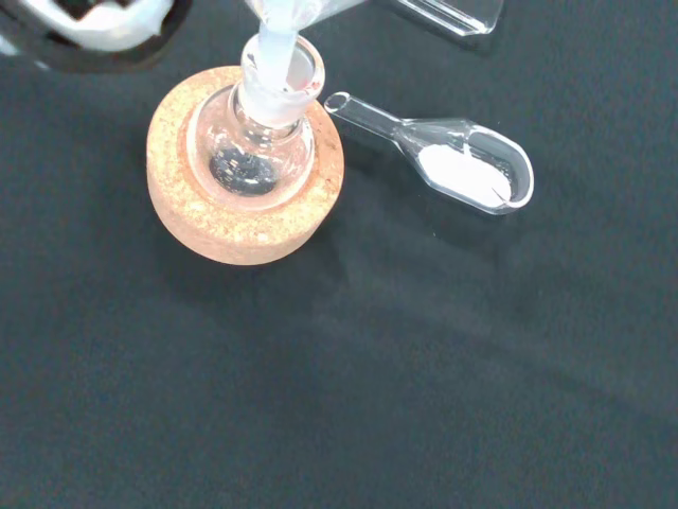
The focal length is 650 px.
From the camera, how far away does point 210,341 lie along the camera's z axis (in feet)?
0.86

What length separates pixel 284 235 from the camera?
25.6cm

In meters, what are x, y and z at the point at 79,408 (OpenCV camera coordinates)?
(-0.097, 0.057, 0.241)

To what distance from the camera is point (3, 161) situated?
26.0cm

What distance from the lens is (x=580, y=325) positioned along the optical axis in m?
0.32

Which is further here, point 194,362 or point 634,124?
point 634,124

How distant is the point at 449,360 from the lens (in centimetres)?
29.1

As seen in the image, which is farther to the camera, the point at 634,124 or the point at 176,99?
the point at 634,124

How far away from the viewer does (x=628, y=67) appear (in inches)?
14.90

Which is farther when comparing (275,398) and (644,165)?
(644,165)

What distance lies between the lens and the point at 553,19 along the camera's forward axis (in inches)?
14.66

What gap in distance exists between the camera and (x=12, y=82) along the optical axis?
0.887ft

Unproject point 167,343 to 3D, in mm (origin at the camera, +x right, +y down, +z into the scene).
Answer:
(-69, 35, 257)

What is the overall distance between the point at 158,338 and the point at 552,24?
0.28m

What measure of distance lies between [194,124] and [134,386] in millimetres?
103

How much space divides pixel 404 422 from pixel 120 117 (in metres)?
0.18

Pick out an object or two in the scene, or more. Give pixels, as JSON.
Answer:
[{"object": "cork ring", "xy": [245, 228]}, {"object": "small glass scoop", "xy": [466, 171]}]

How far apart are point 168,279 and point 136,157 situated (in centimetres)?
5.5
